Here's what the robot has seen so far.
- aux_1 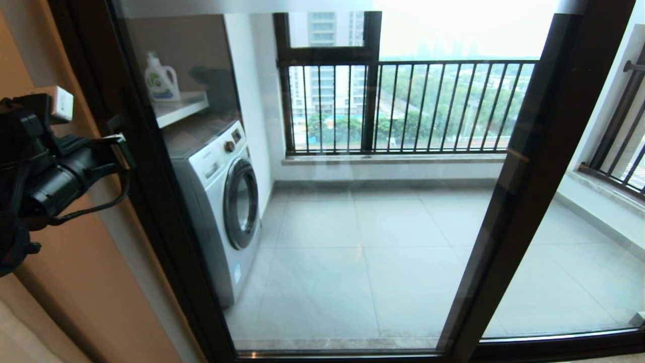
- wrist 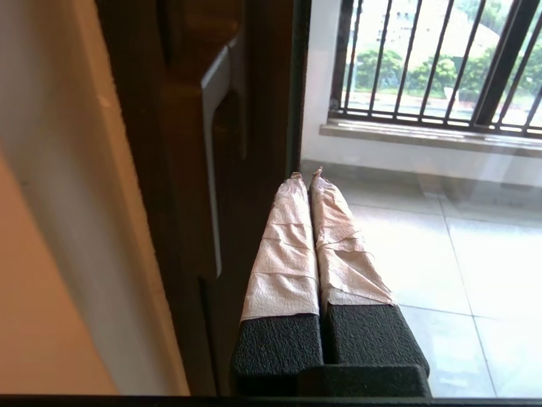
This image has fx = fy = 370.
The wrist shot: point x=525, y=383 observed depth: 1.16 meters.
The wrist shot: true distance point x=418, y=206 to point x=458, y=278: 0.48 meters.
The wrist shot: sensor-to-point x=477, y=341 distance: 1.28 meters.
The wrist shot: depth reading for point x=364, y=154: 2.02 meters.
